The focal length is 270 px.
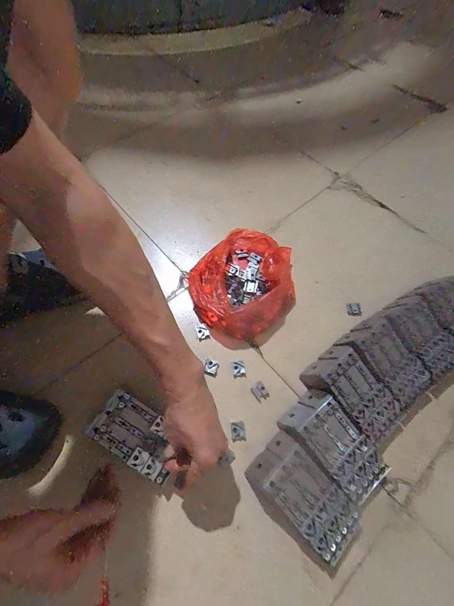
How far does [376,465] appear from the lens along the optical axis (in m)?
0.39

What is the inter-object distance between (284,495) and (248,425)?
10.6 cm

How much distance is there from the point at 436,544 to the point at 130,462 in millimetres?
449

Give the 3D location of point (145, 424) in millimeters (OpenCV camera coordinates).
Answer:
(-120, 179, 401)

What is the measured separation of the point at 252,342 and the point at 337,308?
191 millimetres

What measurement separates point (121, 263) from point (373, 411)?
41.9cm

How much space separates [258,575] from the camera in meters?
0.36

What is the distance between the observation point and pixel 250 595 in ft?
1.17

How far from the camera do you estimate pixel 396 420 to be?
42.7 cm

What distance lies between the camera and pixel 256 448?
1.414 feet

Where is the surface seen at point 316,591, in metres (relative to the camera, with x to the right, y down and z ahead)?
(0.118, 0.380, 0.358)

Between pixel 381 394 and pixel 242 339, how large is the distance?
239mm

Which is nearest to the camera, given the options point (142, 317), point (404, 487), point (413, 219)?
point (142, 317)

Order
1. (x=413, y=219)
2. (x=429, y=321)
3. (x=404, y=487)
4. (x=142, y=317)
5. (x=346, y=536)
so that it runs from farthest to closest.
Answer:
(x=413, y=219) > (x=429, y=321) > (x=404, y=487) > (x=346, y=536) > (x=142, y=317)

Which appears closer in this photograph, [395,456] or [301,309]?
[395,456]

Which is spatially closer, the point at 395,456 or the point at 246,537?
the point at 246,537

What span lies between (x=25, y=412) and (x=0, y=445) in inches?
1.97

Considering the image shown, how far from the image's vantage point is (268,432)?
440 mm

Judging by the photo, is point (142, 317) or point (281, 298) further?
point (281, 298)

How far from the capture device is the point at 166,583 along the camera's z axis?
0.36 metres

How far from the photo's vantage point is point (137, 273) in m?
0.28

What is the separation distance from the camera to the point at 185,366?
12.40 inches

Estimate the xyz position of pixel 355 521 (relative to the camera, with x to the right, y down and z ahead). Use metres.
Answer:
(0.177, 0.300, 0.373)
